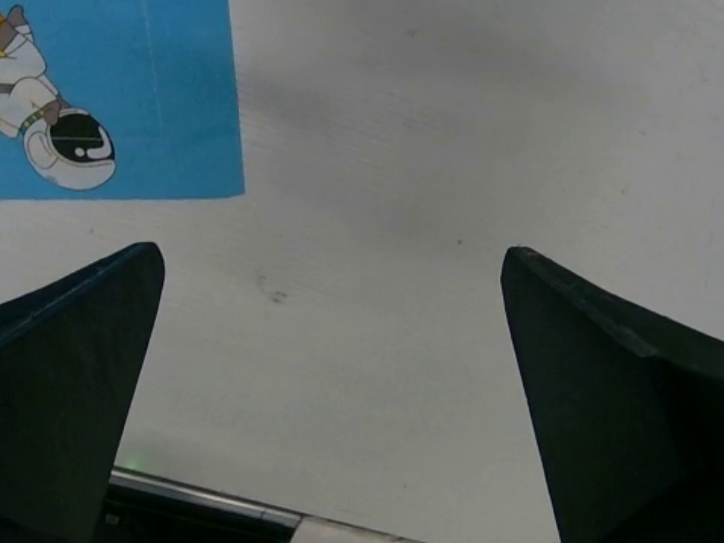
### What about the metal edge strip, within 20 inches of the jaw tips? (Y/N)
Y.

